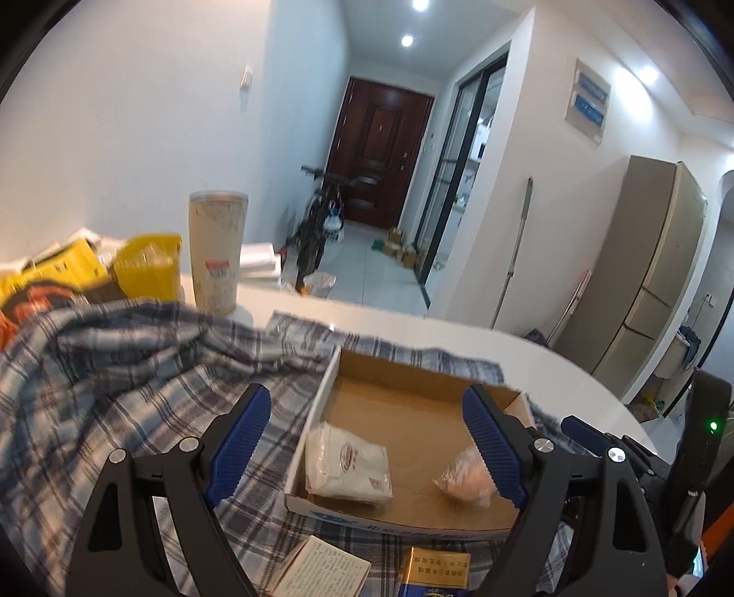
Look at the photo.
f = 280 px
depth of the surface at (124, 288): 0.26 m
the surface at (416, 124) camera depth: 3.24 m
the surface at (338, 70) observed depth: 2.17 m
